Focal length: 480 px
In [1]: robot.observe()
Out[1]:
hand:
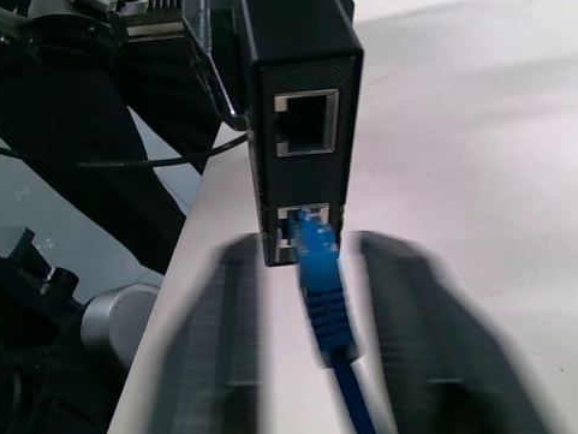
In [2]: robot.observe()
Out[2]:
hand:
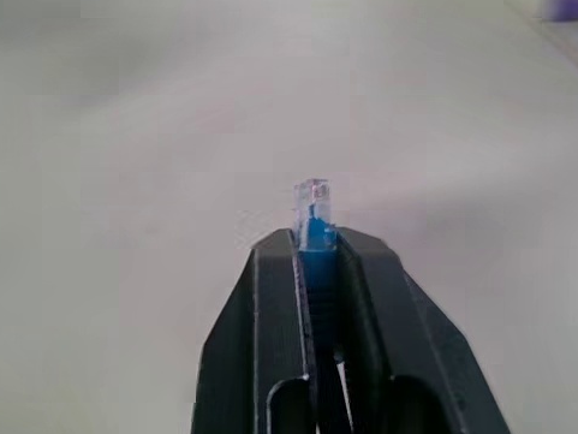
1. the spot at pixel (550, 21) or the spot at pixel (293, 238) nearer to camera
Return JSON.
{"result": "spot at pixel (293, 238)"}
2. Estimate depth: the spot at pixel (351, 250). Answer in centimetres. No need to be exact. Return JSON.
{"result_cm": 8}
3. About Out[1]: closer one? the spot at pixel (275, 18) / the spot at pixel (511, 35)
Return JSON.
{"result": "spot at pixel (275, 18)"}
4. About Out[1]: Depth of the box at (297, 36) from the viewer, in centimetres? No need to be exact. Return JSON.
{"result_cm": 8}
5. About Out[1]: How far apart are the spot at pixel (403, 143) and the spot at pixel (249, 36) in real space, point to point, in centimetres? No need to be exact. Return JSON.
{"result_cm": 21}
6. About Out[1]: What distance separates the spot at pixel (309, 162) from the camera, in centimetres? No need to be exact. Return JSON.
{"result_cm": 9}
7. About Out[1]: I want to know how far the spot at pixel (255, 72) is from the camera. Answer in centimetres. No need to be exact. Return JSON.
{"result_cm": 8}
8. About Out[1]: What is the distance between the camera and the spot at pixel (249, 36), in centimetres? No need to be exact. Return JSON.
{"result_cm": 8}
